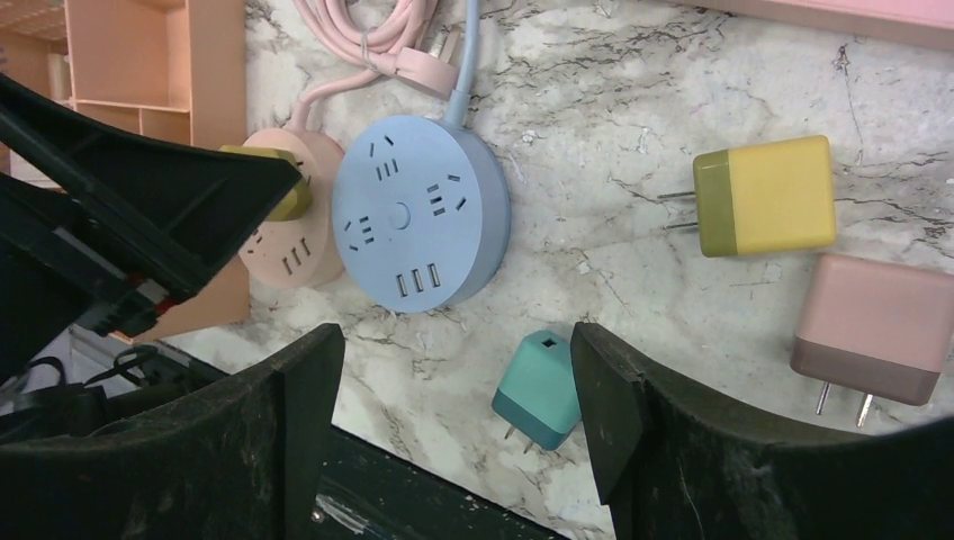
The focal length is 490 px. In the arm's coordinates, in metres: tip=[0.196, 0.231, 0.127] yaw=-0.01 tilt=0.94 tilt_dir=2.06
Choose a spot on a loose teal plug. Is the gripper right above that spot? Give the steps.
Loose teal plug: at (539, 389)
Where the gripper would land: (590, 292)
Error right in the image ~ -0.017 m
Error up in the image ~ -0.046 m
Image right, in the arm's axes = (cos(yaw), sin(yaw)) = (cos(-0.01), sin(-0.01)) = (1.000, -0.010)
Image up, in the arm's axes = (-sin(yaw), cos(yaw)) = (0.010, 1.000)
Move = error right * image right + error up * image up = -0.017 * (1.000, -0.010) + (-0.046) * (0.010, 1.000) = (-0.017, -0.046) m
New position = tip + move = (0.196, 0.231) + (-0.017, -0.046) = (0.179, 0.185) m
Distance to move = sqrt((-0.017)**2 + (-0.046)**2) = 0.049 m
Lined up (within 0.02 m)? 0.049 >= 0.02, so no
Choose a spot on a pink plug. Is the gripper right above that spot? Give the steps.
Pink plug: at (872, 326)
Where the gripper would land: (590, 292)
Error right in the image ~ 0.110 m
Error up in the image ~ -0.002 m
Image right, in the arm's axes = (cos(yaw), sin(yaw)) = (cos(-0.01), sin(-0.01)) = (1.000, -0.010)
Image up, in the arm's axes = (-sin(yaw), cos(yaw)) = (0.010, 1.000)
Move = error right * image right + error up * image up = 0.110 * (1.000, -0.010) + (-0.002) * (0.010, 1.000) = (0.110, -0.003) m
New position = tip + move = (0.196, 0.231) + (0.110, -0.003) = (0.306, 0.228) m
Distance to move = sqrt(0.110**2 + (-0.003)**2) = 0.110 m
Lined up (within 0.02 m)? 0.110 >= 0.02, so no
